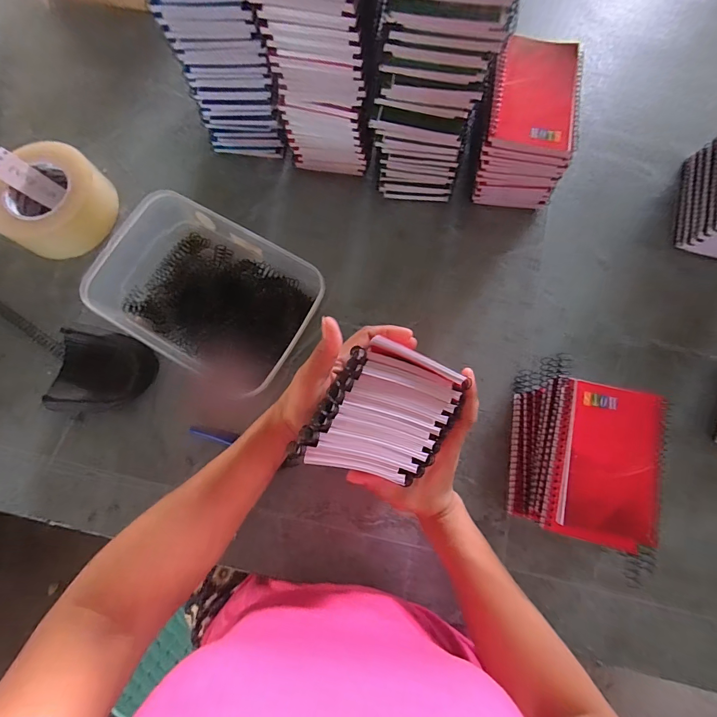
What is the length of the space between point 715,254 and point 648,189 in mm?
117

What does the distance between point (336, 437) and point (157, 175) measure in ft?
1.509

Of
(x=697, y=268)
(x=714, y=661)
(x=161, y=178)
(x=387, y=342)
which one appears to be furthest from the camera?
(x=161, y=178)

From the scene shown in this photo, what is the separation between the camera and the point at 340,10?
0.312 meters

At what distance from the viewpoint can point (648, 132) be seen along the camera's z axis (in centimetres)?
52.1

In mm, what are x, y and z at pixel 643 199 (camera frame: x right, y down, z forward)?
(367, -204, 485)

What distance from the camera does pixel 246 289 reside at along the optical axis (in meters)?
0.447

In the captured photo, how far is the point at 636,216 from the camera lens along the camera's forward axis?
47.5 cm

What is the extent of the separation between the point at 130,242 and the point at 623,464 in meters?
0.546

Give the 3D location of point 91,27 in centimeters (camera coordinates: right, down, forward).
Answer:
(-40.4, -50.1, 57.0)

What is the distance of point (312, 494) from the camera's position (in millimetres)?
414

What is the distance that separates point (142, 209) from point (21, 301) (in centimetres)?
20.0

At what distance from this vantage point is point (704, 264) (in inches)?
17.49

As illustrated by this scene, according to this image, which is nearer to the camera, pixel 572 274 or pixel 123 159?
pixel 572 274

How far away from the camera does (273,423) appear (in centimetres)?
32.3

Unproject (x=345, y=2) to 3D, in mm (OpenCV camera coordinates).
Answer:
(-11, -288, 305)

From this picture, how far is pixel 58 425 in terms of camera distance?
44.1cm

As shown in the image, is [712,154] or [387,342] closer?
[387,342]

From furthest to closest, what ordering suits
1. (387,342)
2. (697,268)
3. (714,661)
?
(697,268)
(714,661)
(387,342)

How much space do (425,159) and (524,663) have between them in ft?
1.640

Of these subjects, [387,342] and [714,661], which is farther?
[714,661]

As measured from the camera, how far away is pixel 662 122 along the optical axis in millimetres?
532

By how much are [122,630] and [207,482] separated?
10.6 centimetres
